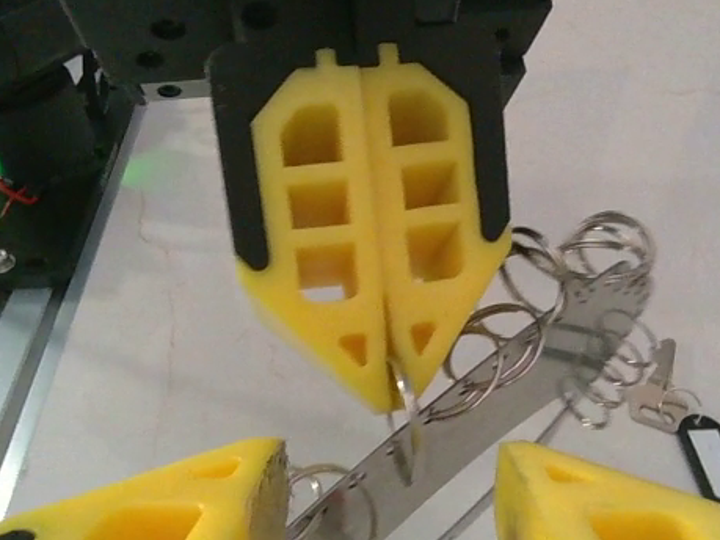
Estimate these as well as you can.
Is the black tag at pixel column 708, row 448 more or less of a hazard to an arm working on the left side of the view than to one on the right?
less
Should the operator aim the camera further left or right to frame the black tag at pixel column 708, row 448 in the middle?
right
